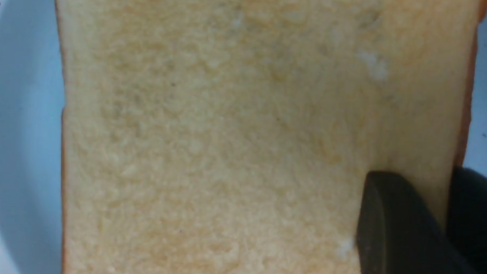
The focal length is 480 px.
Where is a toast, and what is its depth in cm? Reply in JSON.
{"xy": [270, 52], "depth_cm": 12.1}
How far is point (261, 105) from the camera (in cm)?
12.3
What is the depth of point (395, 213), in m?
0.10
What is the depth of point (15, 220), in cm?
18.1
